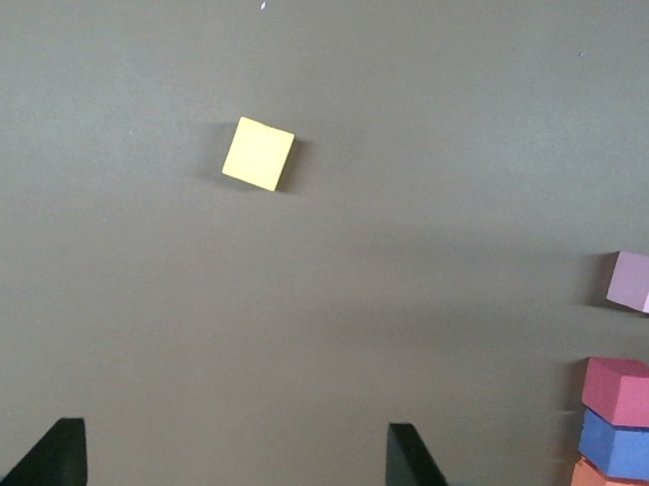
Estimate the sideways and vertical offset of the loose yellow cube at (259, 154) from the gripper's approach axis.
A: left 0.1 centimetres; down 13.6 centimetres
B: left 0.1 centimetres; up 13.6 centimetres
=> B: left 0.1 centimetres; up 13.6 centimetres
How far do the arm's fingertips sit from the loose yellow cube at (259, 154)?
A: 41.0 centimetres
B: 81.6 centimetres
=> A: 41.0 centimetres
